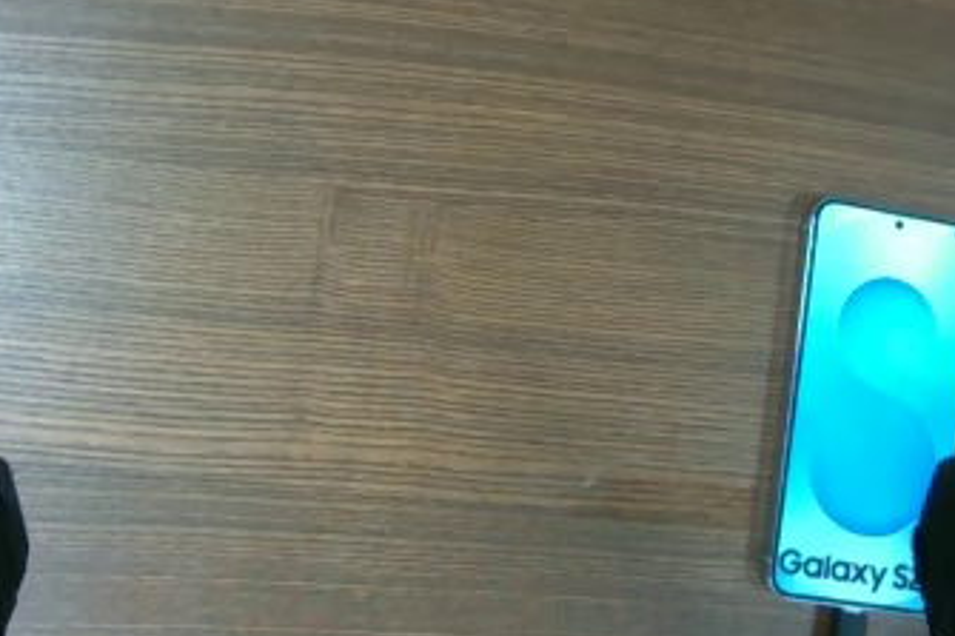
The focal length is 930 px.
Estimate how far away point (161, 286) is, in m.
0.31
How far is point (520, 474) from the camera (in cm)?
32.6
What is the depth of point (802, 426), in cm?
33.9
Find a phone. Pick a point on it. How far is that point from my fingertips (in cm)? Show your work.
Where the fingertips would meet: pixel (468, 509), depth ≈ 9.5 cm
Phone: pixel (885, 340), depth ≈ 34.6 cm
Ahead = object depth − fingertip depth = 34.6 − 9.5 = 25.1 cm
Right of the fingertips ≈ 15.4 cm
Down from the fingertips ≈ 2.6 cm
Total distance = √(ahead² + right² + down²) = √(25.1² + 15.4² + 2.6²) = 29.6 cm
